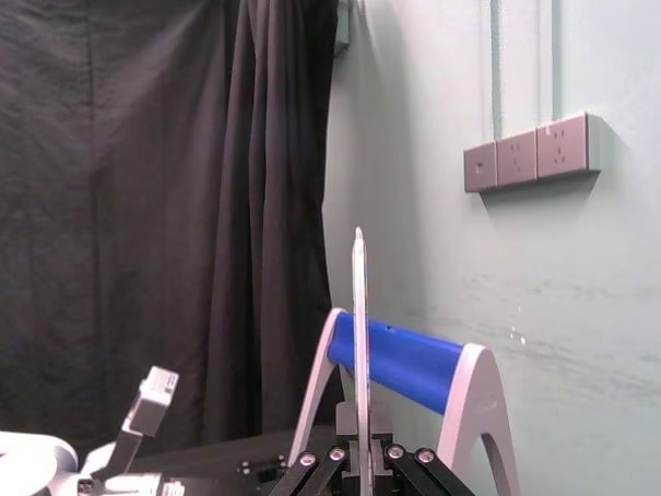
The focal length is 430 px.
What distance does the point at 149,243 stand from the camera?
48.43 inches

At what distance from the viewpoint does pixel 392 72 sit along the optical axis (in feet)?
3.856

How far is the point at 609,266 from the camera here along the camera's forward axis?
64.7 cm

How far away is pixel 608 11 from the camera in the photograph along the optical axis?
0.656 meters

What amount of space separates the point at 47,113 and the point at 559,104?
4.226 feet

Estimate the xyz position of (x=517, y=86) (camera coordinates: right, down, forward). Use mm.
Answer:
(351, -303, 807)

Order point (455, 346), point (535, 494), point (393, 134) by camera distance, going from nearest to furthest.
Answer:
point (455, 346), point (535, 494), point (393, 134)

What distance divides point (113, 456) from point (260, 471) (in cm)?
15.7

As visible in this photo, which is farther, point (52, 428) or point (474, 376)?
point (52, 428)

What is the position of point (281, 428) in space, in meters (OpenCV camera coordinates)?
(-0.115, 0.424, 0.995)

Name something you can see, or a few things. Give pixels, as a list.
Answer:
- thermometer (359, 352)

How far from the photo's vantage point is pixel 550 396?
0.735 m

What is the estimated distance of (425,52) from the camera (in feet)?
3.441

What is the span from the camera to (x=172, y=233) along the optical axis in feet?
4.052

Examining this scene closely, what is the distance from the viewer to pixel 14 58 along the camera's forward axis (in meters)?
1.215

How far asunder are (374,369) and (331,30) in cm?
108.0

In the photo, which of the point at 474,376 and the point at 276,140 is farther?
the point at 276,140

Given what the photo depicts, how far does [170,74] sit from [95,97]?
0.722 feet
